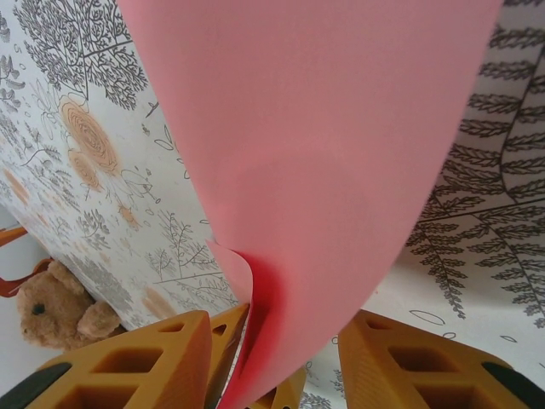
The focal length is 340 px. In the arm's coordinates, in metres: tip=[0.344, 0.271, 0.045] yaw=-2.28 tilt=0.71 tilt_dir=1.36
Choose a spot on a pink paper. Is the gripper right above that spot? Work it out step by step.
Pink paper: pixel (312, 111)
Where the gripper would land: (295, 300)
Error right in the image ≈ -0.008 m (as if seen from straight overhead; perspective puts the point's pixel right of the landing spot)
Error up in the image ≈ 0.052 m
Image right, in the arm's axes = (cos(yaw), sin(yaw)) = (cos(-2.28), sin(-2.28)) = (-0.651, -0.759)
Image up, in the arm's axes = (-sin(yaw), cos(yaw)) = (0.759, -0.651)
Move = error right × image right + error up × image up = -0.008 × (-0.651, -0.759) + 0.052 × (0.759, -0.651) = (0.045, -0.028) m
Target = tip + move = (0.344, 0.271) + (0.045, -0.028) = (0.389, 0.243) m
Length of the move = √(0.045² + (-0.028)²) = 0.053 m
Lined up (within 0.02 m)? 0.053 ≥ 0.02, so no
